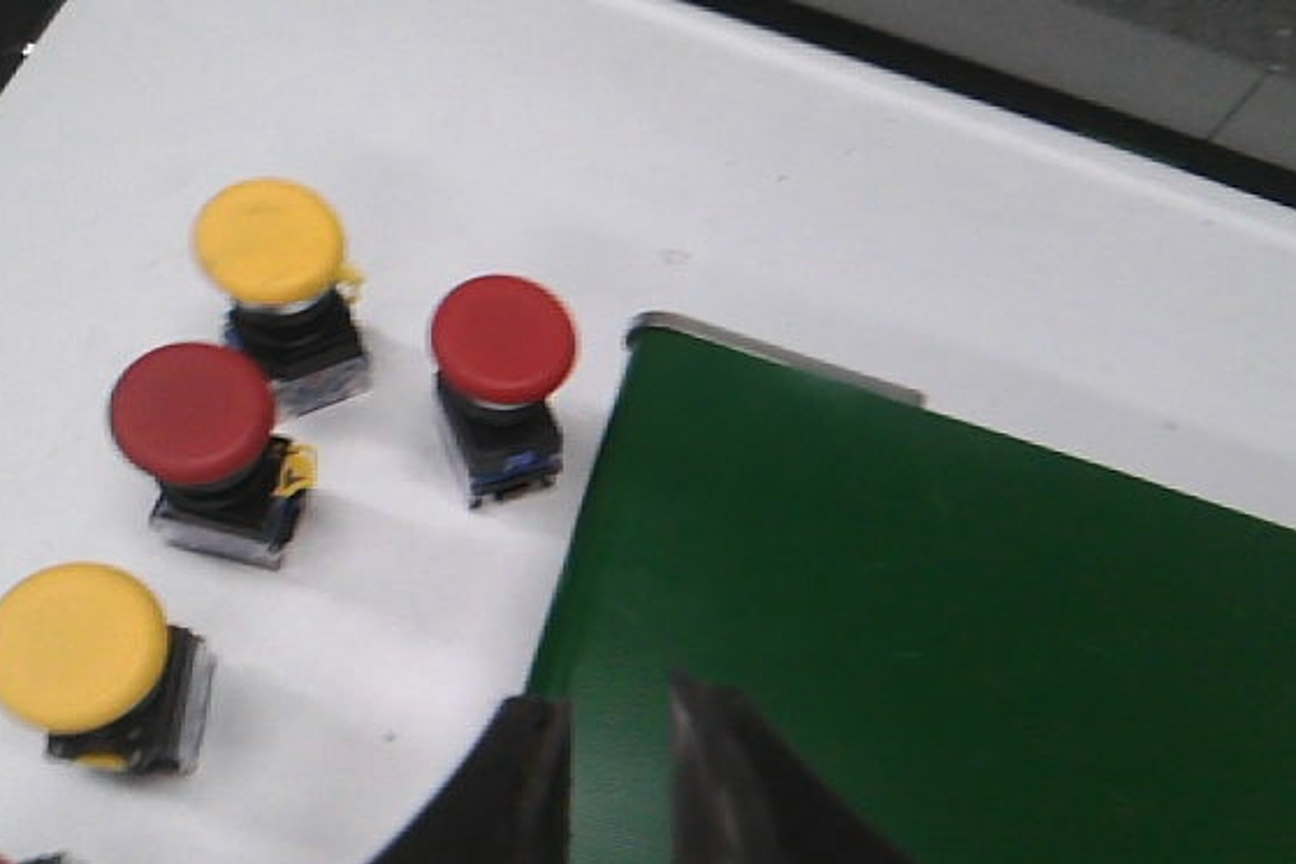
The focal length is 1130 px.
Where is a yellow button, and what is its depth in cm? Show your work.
Pixel: (75, 642)
Edge pixels: (15, 587), (133, 705)
Span in pixels = sqrt((133 - 15)^2 + (705 - 587)^2) = 167 px
Real span: about 3.7 cm
Depth = focal length * real span / span in pixels = 1130 * 3.7 / 167 = 25.0 cm
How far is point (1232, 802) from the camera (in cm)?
27.7
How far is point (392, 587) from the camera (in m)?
0.337
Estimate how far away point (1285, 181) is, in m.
0.446
